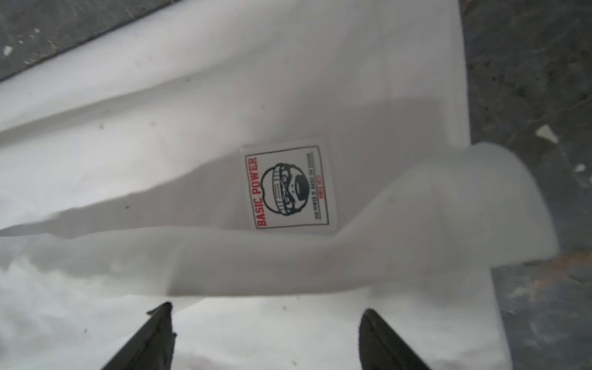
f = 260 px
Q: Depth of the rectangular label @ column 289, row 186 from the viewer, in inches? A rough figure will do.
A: 5 inches
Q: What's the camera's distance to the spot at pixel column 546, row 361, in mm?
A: 125 millimetres
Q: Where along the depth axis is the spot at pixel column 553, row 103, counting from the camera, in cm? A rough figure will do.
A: 11 centimetres
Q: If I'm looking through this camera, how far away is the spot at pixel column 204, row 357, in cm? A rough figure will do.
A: 15 centimetres
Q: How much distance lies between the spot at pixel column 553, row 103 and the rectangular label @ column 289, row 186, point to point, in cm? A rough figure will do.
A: 11 centimetres
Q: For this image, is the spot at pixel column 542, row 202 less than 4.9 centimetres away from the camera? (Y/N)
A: N
